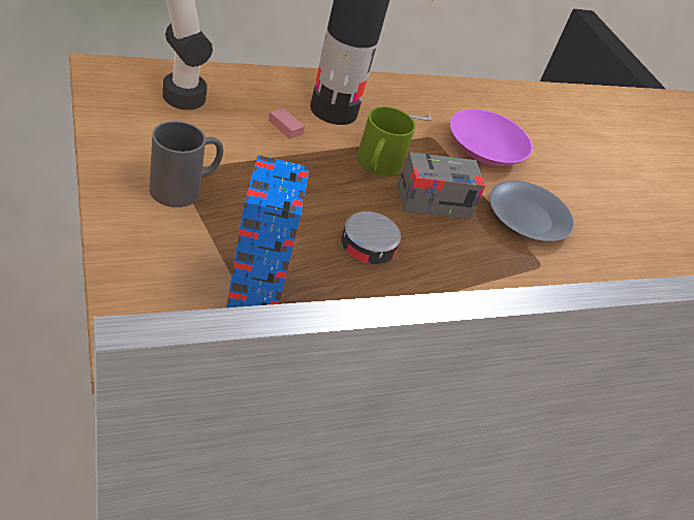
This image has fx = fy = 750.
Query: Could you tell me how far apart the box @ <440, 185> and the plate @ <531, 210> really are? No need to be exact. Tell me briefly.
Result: Close to 20 cm.
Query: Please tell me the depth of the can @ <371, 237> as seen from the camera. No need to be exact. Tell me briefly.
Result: It's about 108 cm away.
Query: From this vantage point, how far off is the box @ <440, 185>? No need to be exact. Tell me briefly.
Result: It's roughly 117 cm from the lens.
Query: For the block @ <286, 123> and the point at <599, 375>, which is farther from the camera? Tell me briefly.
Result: The block @ <286, 123> is deeper.
